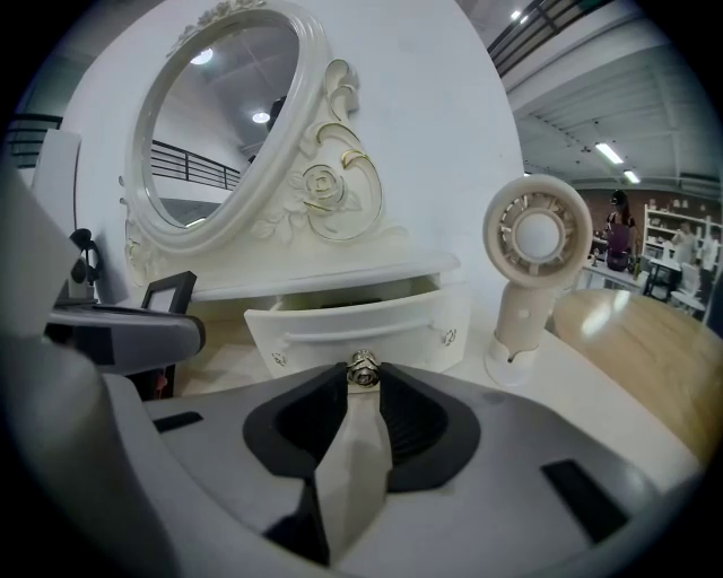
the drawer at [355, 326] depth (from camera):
109 millimetres
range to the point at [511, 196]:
79 millimetres
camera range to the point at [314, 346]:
116 millimetres
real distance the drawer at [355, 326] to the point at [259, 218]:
236 millimetres
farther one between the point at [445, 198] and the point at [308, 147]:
the point at [445, 198]
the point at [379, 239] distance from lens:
248 millimetres
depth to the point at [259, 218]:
231 millimetres
